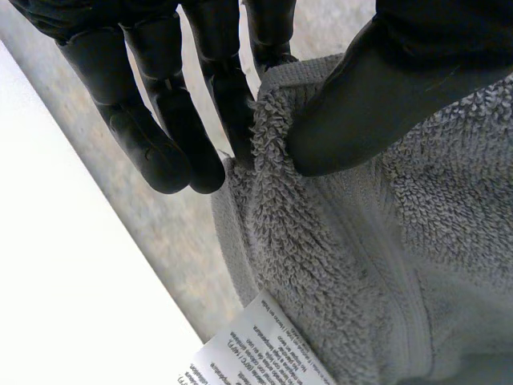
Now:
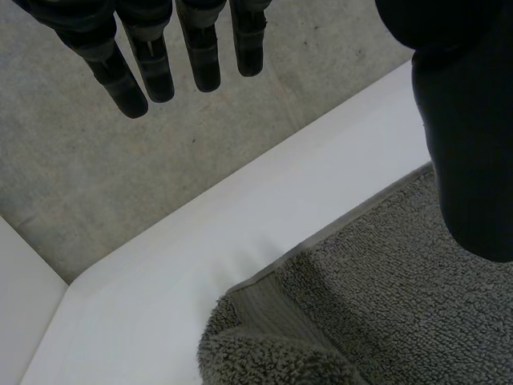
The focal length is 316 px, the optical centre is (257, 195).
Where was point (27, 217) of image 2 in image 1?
[181, 290]
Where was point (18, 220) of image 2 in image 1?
[175, 292]
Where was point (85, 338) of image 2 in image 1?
out of view
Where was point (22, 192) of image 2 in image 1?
[180, 270]
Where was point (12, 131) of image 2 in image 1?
[178, 226]
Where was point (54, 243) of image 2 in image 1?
[198, 312]
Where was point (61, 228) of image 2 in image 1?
[204, 300]
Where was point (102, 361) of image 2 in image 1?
out of view
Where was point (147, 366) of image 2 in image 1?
out of view
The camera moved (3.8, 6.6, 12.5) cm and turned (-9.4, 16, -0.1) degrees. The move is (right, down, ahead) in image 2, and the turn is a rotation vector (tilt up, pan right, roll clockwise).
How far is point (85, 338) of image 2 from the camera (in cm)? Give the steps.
In image 1: out of view, so can't triangulate
Depth ≈ 38.4 cm
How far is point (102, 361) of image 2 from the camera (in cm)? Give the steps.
In image 1: out of view, so can't triangulate
Depth ≈ 32.7 cm
